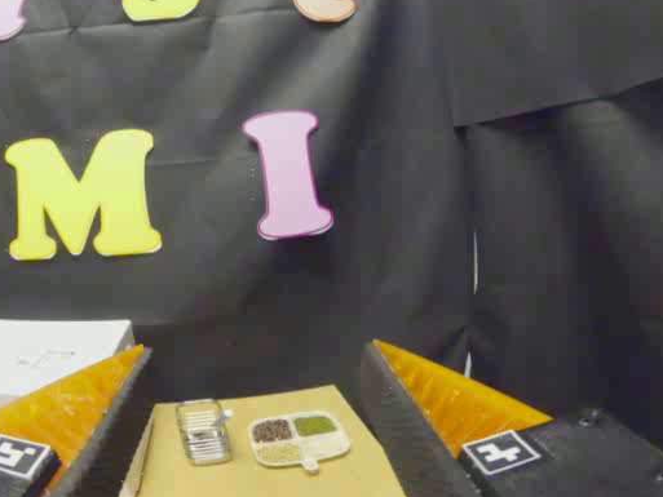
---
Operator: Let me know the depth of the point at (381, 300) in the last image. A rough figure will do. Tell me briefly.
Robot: It's 94 centimetres away.
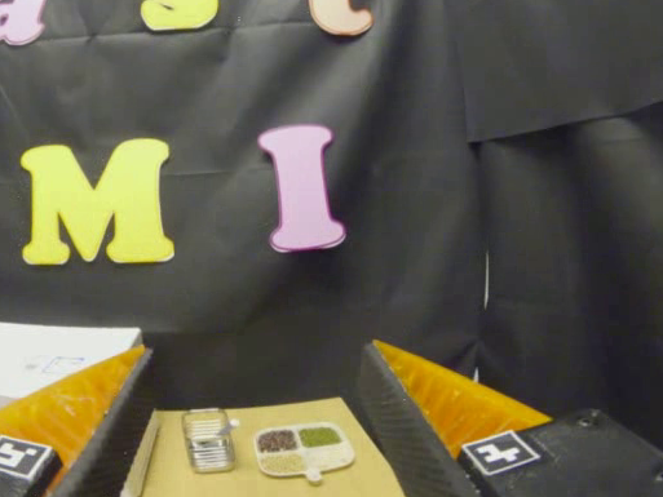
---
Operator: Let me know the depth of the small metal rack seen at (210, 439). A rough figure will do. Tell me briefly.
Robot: 63 centimetres.
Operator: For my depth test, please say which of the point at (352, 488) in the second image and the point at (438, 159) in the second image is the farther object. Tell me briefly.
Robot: I'd go with the point at (438, 159) in the second image.
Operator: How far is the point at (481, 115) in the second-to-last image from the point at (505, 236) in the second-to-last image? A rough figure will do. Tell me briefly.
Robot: 30 centimetres
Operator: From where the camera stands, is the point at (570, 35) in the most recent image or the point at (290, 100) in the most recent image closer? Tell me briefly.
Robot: The point at (570, 35) in the most recent image, I think.
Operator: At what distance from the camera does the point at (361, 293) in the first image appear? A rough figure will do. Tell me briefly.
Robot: Its depth is about 94 centimetres.
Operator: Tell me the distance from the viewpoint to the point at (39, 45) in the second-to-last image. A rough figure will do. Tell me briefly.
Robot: Around 66 centimetres.
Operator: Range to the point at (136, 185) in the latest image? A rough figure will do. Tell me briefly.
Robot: Approximately 80 centimetres.
